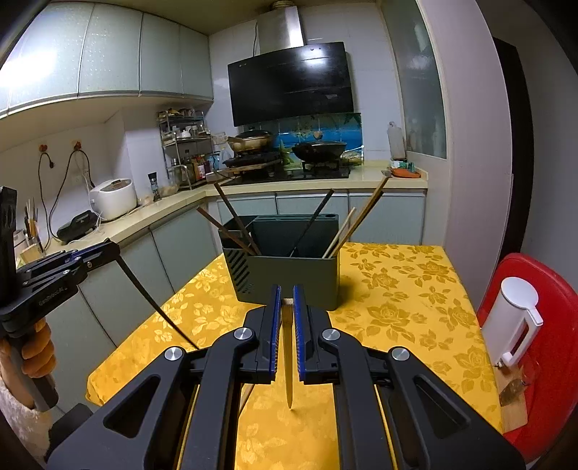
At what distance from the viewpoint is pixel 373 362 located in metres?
0.07

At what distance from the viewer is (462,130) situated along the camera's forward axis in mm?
516

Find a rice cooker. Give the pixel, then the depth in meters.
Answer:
(114, 199), 0.898 meters

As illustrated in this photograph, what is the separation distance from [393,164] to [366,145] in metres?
0.24

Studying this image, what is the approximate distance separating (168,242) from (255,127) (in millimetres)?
1079

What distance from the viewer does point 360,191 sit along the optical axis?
0.99 meters

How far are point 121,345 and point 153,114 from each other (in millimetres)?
1468

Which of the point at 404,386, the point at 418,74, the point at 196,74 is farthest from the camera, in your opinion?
the point at 196,74

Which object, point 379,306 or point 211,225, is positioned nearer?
point 379,306

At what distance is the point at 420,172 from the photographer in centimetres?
93.0

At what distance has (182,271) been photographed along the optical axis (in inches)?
42.40

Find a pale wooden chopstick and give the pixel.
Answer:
(288, 358)

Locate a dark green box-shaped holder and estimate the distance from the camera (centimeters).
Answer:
(289,275), 38.4 centimeters

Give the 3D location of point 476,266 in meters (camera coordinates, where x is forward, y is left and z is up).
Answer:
(0.680, -0.801, -0.125)

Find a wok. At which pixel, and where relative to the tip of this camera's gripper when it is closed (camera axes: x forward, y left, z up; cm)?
(320,150), offset (98.0, -17.4, 49.6)

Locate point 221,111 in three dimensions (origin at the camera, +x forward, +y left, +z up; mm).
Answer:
(1538, 526, 1019)

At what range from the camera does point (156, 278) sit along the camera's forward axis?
896 millimetres

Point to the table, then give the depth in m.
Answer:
[405,307], 0.364 m

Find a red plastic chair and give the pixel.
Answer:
(553, 325)

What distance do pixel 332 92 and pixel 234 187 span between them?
2.833ft

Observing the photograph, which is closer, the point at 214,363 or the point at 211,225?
the point at 214,363

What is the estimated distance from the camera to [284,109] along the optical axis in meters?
1.31

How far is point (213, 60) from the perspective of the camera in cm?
135.4
